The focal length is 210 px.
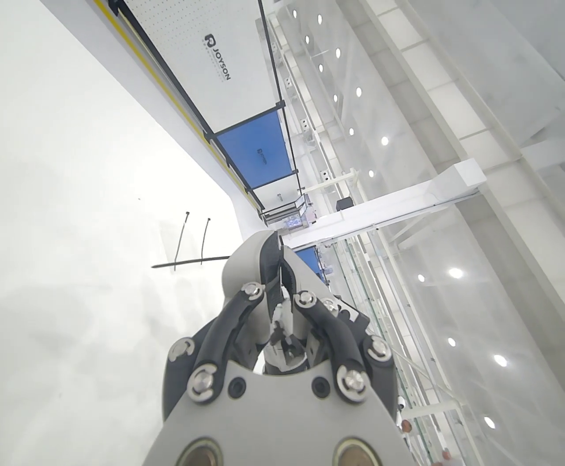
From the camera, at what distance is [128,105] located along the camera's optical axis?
33.1 centimetres

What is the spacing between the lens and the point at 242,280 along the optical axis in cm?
10.4

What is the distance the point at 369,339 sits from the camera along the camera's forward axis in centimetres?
7.5

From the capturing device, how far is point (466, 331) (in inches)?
131.72

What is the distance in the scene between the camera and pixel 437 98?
2.730 m

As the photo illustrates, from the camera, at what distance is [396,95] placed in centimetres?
353.3

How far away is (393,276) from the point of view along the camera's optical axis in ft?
15.682

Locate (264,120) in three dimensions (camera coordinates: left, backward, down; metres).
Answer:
(0.170, -2.357, -1.498)

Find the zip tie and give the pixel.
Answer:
(201, 253)

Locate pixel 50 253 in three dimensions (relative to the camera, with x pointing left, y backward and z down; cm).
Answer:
(20.1, -16.9, 0.6)

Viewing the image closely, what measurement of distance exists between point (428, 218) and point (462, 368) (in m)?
2.826

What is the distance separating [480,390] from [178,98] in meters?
5.983

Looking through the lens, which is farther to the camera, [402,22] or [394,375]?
[402,22]

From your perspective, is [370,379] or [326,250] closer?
[370,379]

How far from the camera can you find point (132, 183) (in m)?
0.293

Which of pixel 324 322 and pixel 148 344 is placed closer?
pixel 324 322

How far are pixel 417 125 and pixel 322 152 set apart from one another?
213.1cm

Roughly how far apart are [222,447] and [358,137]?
18.755 feet
